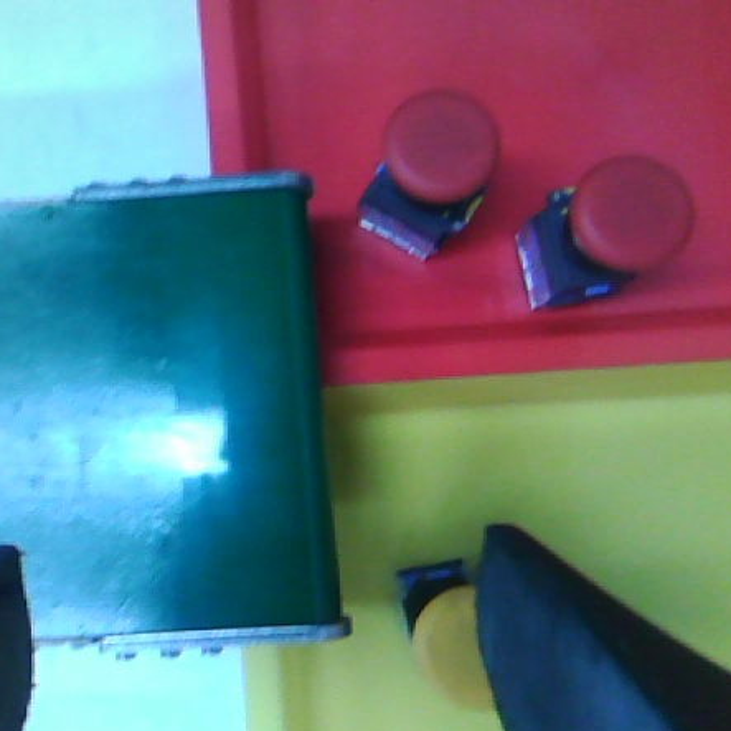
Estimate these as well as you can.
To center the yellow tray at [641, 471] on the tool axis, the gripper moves 15.5 centimetres to the right and 8.1 centimetres down.
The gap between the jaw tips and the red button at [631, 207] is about 20.9 centimetres.
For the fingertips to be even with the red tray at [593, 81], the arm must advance 27.1 centimetres.
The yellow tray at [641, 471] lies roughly 26.6 centimetres from the fingertips.
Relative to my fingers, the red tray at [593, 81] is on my right.
